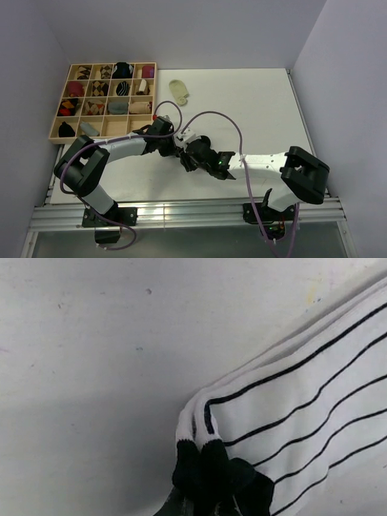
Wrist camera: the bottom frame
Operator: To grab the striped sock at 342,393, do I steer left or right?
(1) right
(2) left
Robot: 1
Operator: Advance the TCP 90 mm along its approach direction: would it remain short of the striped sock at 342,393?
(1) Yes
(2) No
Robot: 2
